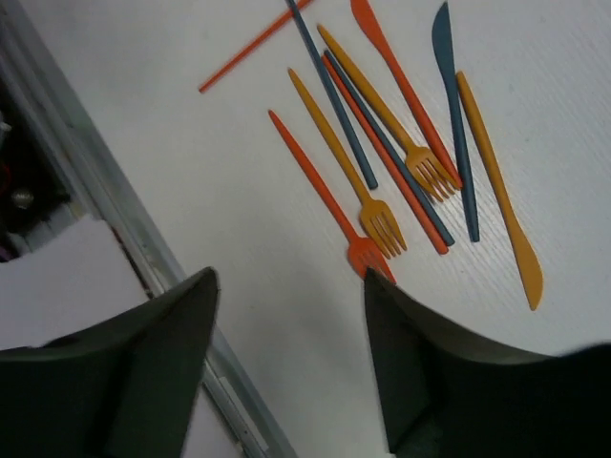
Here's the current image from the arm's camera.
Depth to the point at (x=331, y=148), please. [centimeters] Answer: 30.3 centimeters, roughly.
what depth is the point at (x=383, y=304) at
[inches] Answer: Close to 4.5 inches.
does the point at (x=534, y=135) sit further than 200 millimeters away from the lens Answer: yes
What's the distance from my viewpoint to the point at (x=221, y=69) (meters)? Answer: That's 0.319 meters.
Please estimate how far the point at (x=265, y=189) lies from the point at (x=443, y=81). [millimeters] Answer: It's about 164 millimeters.
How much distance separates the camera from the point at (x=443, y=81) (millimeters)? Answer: Around 288 millimeters.
